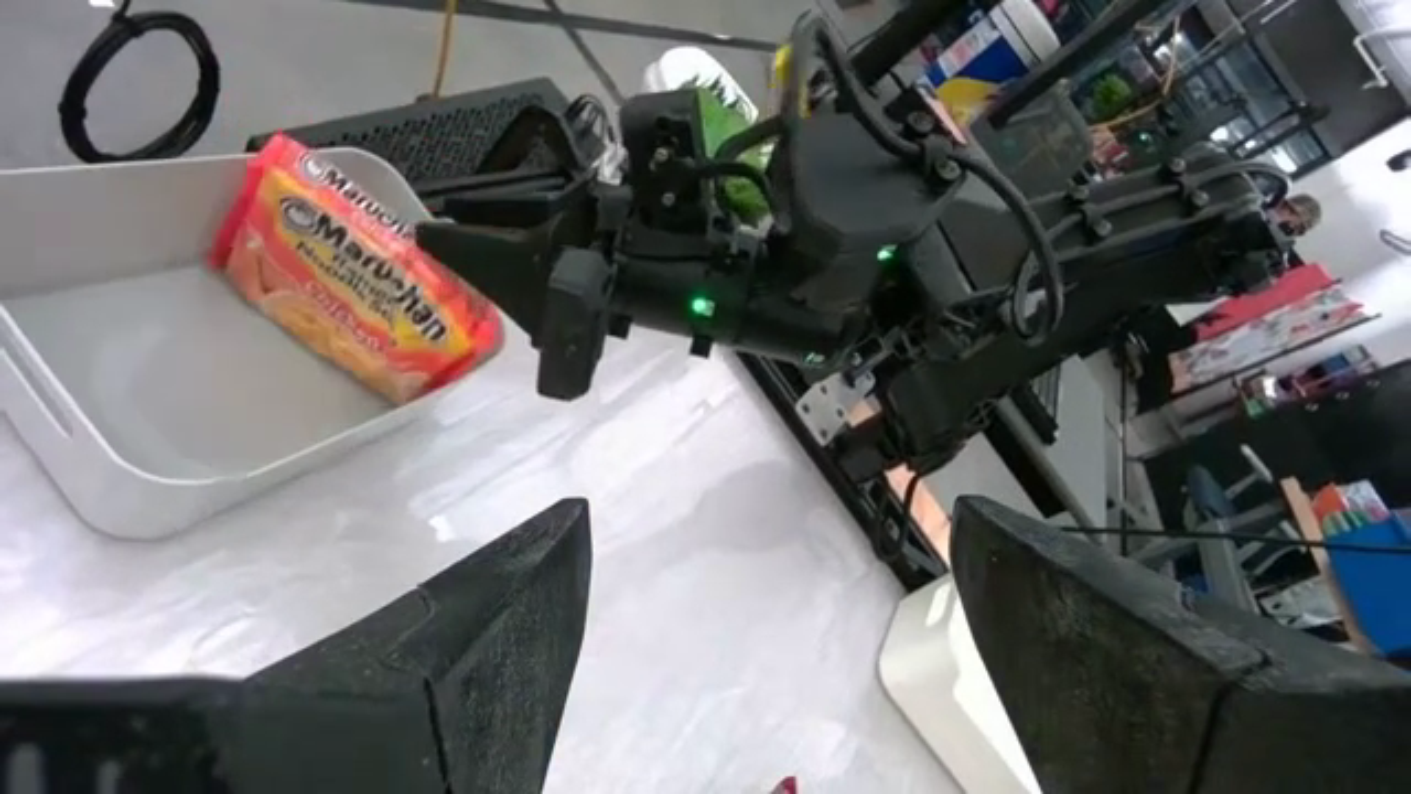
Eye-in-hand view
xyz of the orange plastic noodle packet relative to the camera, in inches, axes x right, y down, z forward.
(-7.7, -2.9, 13.9)
